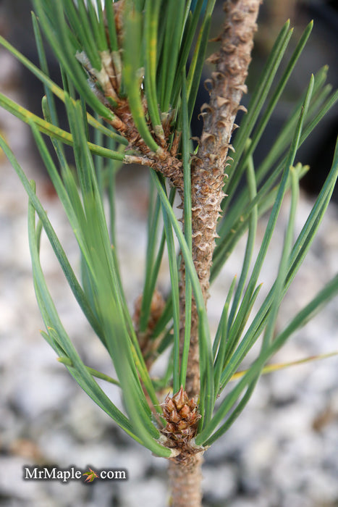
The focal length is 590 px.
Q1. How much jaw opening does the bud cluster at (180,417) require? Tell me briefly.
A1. Around 0.008 metres, I'd say.

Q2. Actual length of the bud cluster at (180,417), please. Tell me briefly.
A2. Probably 0.014 metres.

